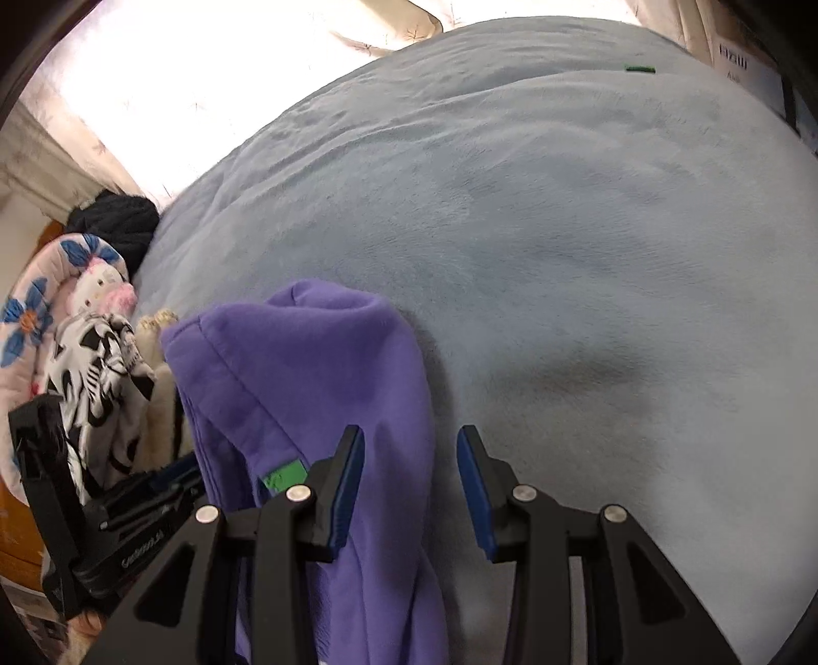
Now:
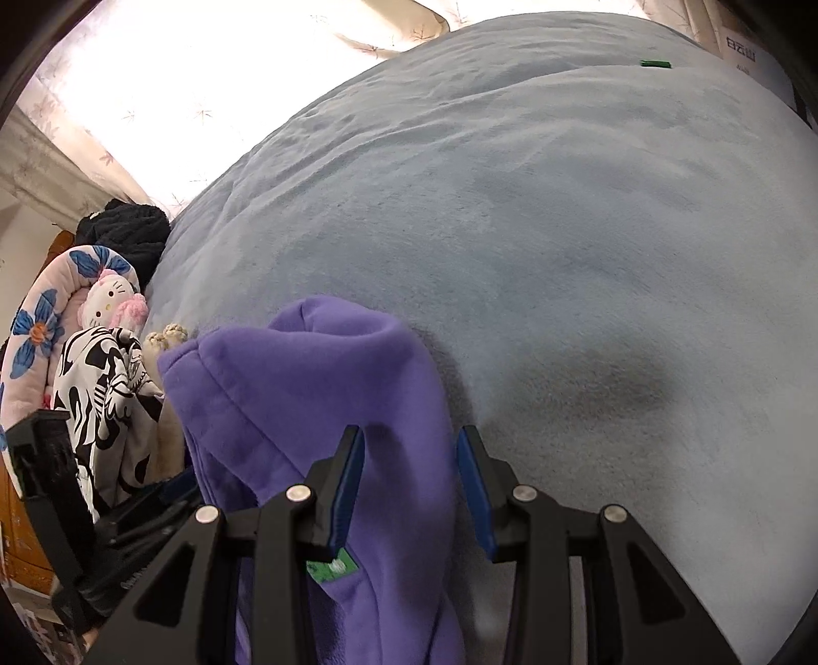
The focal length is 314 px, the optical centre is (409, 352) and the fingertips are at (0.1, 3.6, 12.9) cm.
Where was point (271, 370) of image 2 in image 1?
[268, 340]
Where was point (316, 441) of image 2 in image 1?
[306, 406]
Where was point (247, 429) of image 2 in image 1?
[243, 397]
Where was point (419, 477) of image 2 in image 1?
[404, 456]
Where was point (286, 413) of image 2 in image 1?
[278, 379]
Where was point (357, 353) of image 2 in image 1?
[344, 324]
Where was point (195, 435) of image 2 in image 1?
[193, 401]
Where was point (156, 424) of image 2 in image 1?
[147, 404]
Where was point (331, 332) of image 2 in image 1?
[323, 307]
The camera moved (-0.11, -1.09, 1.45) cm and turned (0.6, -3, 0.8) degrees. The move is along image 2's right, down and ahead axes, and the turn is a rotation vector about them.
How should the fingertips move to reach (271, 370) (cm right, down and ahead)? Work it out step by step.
Match in image 1: (268, 340)
Lens distortion: small
With the camera's turn undone = (268, 340) rotated by (-0.6, 3, -0.8) degrees = (287, 345)
Disparity in y = 345 - 370 = -25 px
Pixels from centre = 345 - 352 = -7 px
Depth = (focal length * move down - pixels from centre * move ahead) / disparity = (314 * (-1.09) - (-7) * 1.45) / (-25) = (-342.26 - (-10.15)) / (-25) = -332.11 / (-25) = 13.3 cm
Right of the camera: about -6.3 cm
Down from the camera: about 0.8 cm
From the fingertips = (right, down, depth) - fingertips = (-6.3, 0.8, 13.3) - (0.1, 3.6, 12.9) = (-6.4, -2.8, 0.4) cm
Between the fingers? no
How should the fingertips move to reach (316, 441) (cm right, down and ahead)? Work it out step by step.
Match in image 1: (306, 406)
Lens distortion: small
With the camera's turn undone = (306, 406) rotated by (-0.6, 3, -0.8) degrees = (325, 410)
Disparity in y = 410 - 441 = -31 px
Pixels from centre = 410 - 352 = 58 px
Depth = (focal length * move down - pixels from centre * move ahead) / disparity = (314 * (-1.09) - 58 * 1.45) / (-31) = (-342.26 - 84.1) / (-31) = -426.36 / (-31) = 13.8 cm
Right of the camera: about -4.3 cm
Down from the camera: about 4.1 cm
From the fingertips = (right, down, depth) - fingertips = (-4.3, 4.1, 13.8) - (0.1, 3.6, 12.9) = (-4.4, 0.5, 0.9) cm
Between the fingers? maybe
